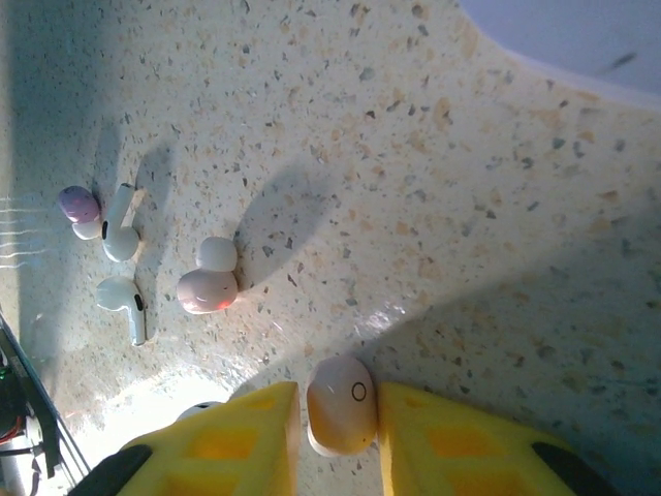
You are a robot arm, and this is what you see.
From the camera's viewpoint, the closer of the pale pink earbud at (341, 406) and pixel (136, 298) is the pale pink earbud at (341, 406).
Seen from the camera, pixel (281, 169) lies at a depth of 10.6 centimeters.
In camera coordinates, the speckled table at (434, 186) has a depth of 7.8 centimeters.
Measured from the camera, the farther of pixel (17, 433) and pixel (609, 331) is pixel (17, 433).
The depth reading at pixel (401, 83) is 7.9 centimeters.
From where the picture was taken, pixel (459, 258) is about 7.7 centimeters away.
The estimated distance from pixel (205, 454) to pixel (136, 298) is 12.7 centimeters.
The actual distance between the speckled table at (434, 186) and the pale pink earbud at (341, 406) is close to 5.0 centimeters.
